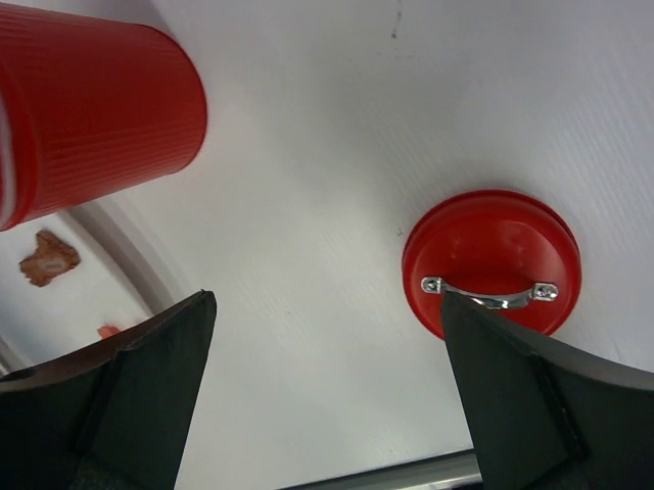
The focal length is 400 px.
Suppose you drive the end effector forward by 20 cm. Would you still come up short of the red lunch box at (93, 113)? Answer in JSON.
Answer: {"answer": false}
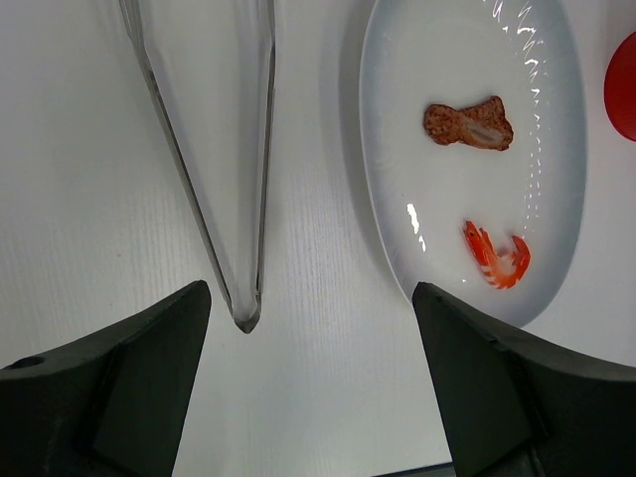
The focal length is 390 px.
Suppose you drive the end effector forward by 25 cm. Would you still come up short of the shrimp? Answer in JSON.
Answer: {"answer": false}
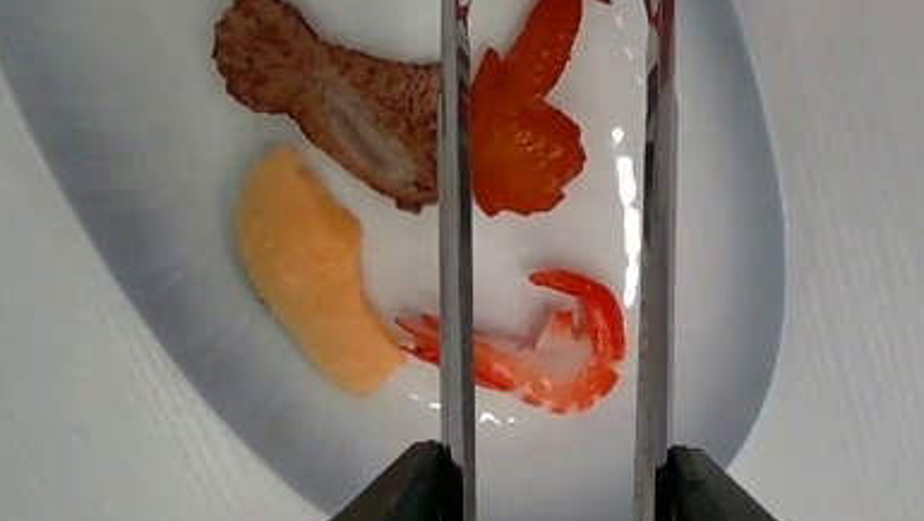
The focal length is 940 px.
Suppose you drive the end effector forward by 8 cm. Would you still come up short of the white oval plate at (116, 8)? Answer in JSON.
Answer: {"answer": true}
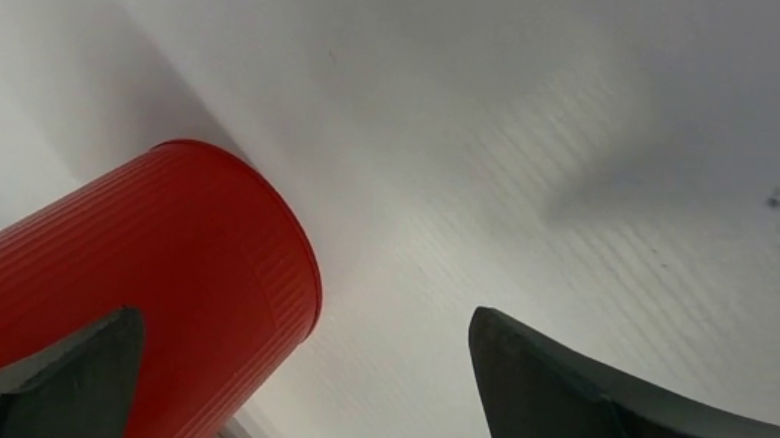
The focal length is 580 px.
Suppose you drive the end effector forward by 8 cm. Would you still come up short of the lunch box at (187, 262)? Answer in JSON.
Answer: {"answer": false}
